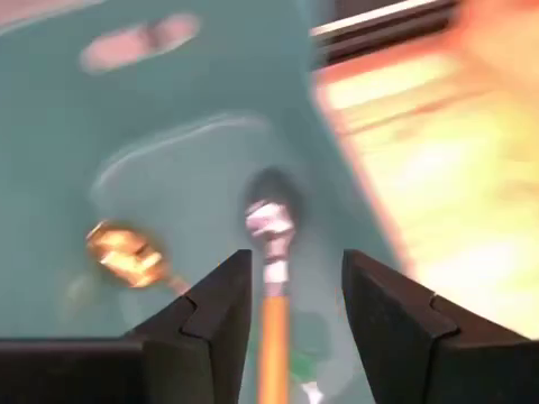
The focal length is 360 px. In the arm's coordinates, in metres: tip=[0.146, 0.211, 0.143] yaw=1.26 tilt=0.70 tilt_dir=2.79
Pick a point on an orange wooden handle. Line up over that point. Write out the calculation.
Orange wooden handle: at (274, 338)
Going straight down, the gripper lands at: (275, 306)
Offset right in the picture ≈ -0.001 m
Offset up in the picture ≈ -0.020 m
Picture right, in the arm's axes = (cos(yaw), sin(yaw)) = (cos(1.26), sin(1.26)) = (0.306, 0.952)
Picture up, in the arm's axes = (-sin(yaw), cos(yaw)) = (-0.952, 0.306)
Move = offset right × picture right + offset up × picture up = -0.001 × (0.306, 0.952) + (-0.020) × (-0.952, 0.306) = (0.019, -0.007) m
New position = tip + move = (0.146, 0.211) + (0.019, -0.007) = (0.165, 0.204) m
Distance to move = √(0.019² + (-0.007)²) = 0.02025 m
Lined up to begin with (within 0.02 m)? 0.02025 ≥ 0.02, so no
